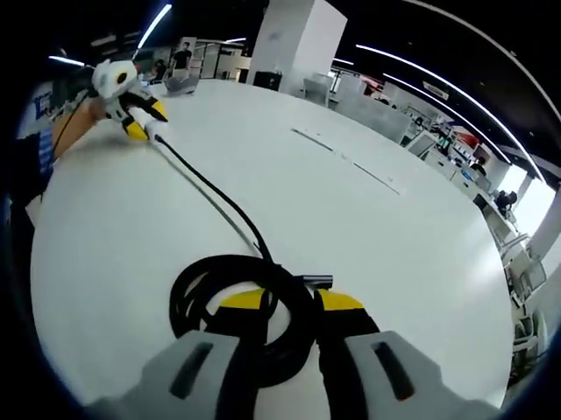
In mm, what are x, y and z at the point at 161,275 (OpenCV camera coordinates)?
(-97, 48, 109)

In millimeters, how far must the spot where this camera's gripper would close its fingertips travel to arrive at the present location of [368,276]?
69

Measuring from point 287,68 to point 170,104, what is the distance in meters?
2.59

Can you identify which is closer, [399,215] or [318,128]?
[399,215]

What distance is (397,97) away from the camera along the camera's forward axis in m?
4.09

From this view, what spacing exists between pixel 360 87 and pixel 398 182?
2251mm

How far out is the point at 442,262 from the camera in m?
0.20

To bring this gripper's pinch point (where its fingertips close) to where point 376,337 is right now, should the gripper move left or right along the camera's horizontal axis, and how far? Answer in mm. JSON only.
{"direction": "right", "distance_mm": 23}

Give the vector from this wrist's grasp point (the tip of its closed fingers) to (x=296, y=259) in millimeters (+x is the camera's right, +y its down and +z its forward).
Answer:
(-6, -15, 27)

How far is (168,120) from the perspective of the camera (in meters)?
0.34

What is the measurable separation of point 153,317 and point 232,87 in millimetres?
1228

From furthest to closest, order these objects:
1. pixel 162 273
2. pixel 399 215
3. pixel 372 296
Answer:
1. pixel 399 215
2. pixel 372 296
3. pixel 162 273

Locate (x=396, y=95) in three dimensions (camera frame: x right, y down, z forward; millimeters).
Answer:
(3168, -3492, 4070)

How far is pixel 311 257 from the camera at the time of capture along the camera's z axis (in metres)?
0.16

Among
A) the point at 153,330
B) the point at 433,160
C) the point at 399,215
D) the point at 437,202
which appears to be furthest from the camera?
the point at 433,160

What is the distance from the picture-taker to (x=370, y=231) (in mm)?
208

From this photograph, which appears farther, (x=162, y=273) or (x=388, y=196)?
(x=388, y=196)

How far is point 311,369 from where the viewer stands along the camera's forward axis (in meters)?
0.09

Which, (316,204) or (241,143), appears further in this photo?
(241,143)

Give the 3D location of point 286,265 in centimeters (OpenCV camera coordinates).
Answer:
(-0.4, 4.4, 14.7)

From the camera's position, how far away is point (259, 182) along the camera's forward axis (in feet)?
0.74

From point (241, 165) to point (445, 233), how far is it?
1.255ft

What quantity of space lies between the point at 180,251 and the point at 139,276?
0.04m

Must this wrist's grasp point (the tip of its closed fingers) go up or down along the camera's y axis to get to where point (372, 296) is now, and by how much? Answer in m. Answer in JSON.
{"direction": "down", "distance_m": 0.020}

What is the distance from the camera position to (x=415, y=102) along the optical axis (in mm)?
3849

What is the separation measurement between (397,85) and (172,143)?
6208 millimetres

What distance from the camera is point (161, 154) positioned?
222 mm
